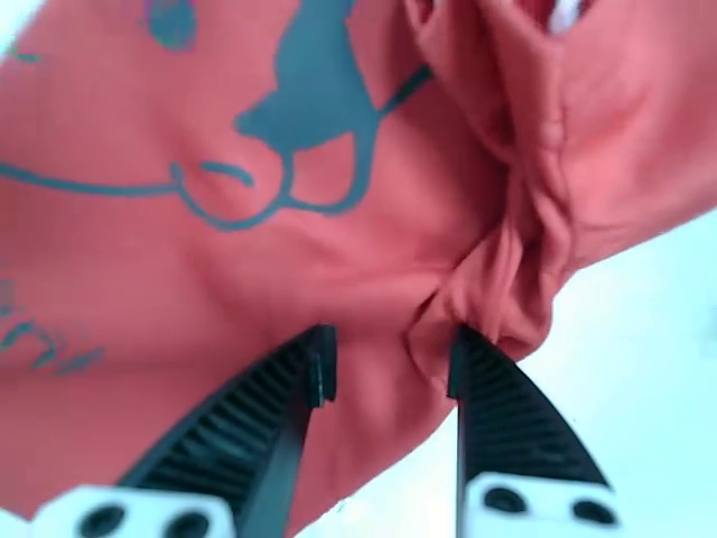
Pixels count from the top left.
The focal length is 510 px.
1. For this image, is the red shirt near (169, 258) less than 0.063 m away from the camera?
no
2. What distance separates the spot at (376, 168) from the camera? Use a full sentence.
The spot at (376, 168) appears at a camera distance of 12.6 cm.
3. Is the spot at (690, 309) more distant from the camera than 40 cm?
no
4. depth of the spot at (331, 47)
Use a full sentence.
The spot at (331, 47) sits 11.5 cm from the camera.
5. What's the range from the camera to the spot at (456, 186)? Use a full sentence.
The estimated depth of the spot at (456, 186) from the camera is 13.0 cm.
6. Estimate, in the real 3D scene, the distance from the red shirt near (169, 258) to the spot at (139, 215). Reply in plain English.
Straight-line distance, the red shirt near (169, 258) to the spot at (139, 215): 1.3 cm.
